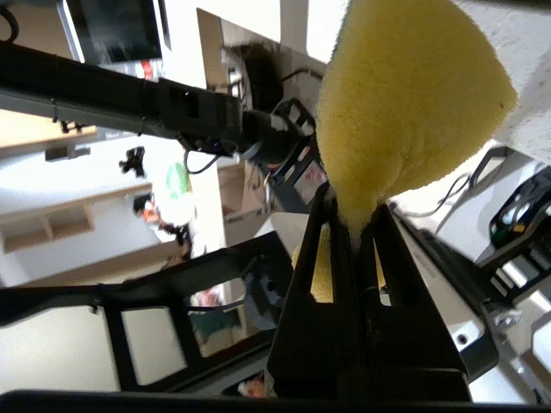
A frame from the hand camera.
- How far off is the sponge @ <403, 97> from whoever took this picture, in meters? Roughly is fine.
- Approximately 0.09 m.
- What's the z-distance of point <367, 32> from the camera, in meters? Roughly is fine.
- Somewhere near 0.09 m.
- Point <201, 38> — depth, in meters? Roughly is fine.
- Maybe 1.11 m.
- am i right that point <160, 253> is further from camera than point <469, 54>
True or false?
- True.
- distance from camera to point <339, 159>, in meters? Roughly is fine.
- Looks like 0.10 m.
